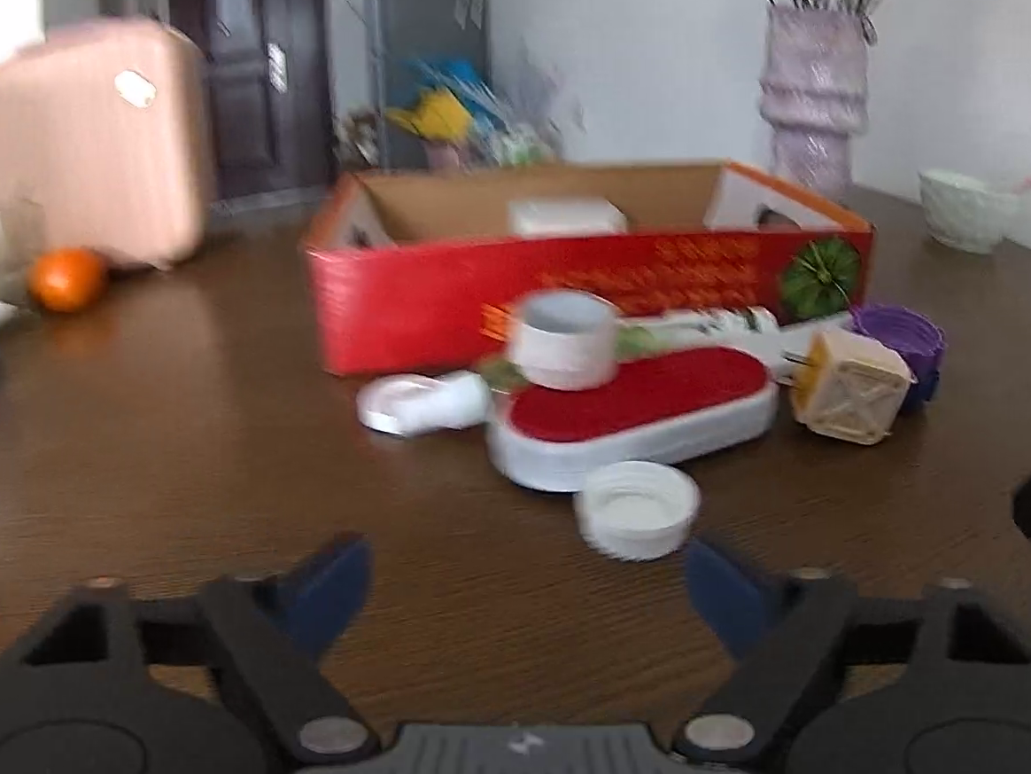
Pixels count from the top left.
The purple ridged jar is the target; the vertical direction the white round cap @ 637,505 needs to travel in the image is up.
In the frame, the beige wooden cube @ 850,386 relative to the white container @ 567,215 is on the right.
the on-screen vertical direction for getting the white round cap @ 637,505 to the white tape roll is up
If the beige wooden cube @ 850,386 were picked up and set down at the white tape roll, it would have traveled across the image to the left.
